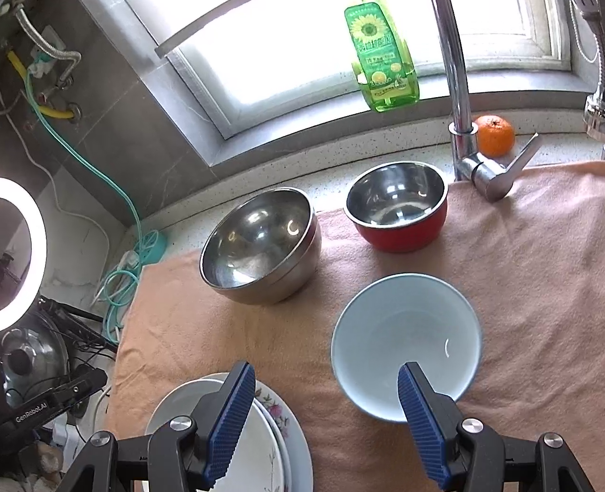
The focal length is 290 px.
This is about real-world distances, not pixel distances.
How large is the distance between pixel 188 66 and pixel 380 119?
389 millimetres

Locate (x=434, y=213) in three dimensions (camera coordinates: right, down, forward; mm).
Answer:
(117, -32, 242)

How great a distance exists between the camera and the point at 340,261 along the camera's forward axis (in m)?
0.326

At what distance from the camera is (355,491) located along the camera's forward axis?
168mm

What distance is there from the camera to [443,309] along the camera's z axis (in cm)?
18.9

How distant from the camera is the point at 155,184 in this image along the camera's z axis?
0.587 meters

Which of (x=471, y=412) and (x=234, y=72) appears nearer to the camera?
(x=471, y=412)

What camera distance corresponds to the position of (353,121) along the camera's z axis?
44.3 centimetres

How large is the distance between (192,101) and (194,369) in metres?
0.499

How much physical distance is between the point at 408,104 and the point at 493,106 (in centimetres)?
14.5

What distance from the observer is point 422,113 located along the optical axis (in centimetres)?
40.7

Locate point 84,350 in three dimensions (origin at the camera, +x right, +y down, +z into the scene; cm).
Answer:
(-43.8, 18.3, 43.1)

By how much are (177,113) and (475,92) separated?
512 millimetres

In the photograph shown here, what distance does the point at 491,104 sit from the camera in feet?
1.171

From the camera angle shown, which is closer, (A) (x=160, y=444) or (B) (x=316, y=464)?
(A) (x=160, y=444)

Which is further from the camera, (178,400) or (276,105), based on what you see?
(276,105)

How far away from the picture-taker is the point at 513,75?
0.357m
